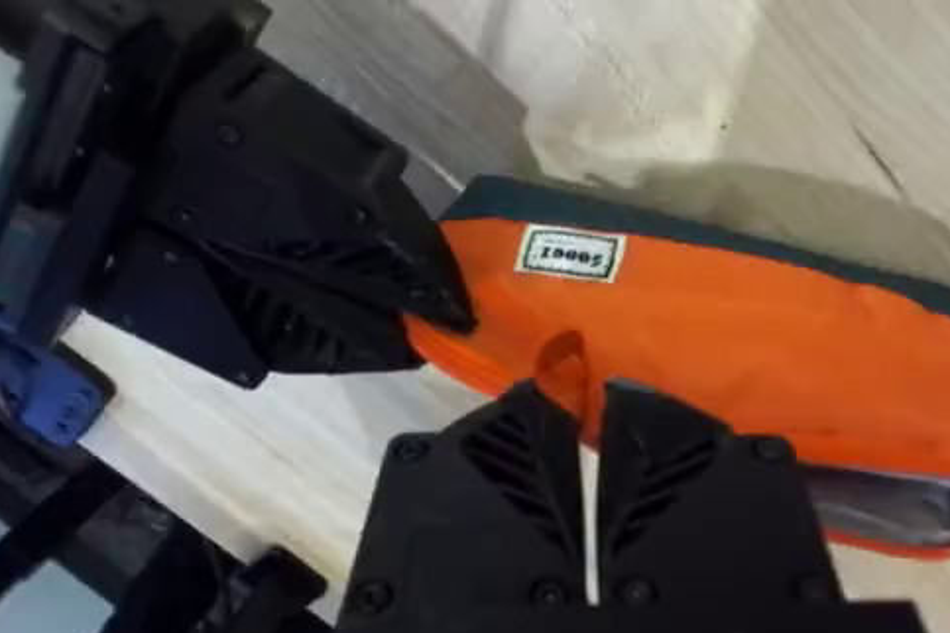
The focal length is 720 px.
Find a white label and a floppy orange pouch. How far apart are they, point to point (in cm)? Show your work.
White label: at (561, 252), depth: about 25.7 cm
Floppy orange pouch: at (827, 350), depth: about 22.1 cm
Offset across the image: about 9.0 cm
Depth offset = 25.7 - 22.1 = 3.6 cm
Straight-line distance = sqrt(offset across the image^2 + depth offset^2) = sqrt(9.0^2 + 3.6^2) = 9.7 cm
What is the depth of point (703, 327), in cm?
22.1
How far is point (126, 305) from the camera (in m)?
0.21
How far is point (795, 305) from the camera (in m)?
0.23
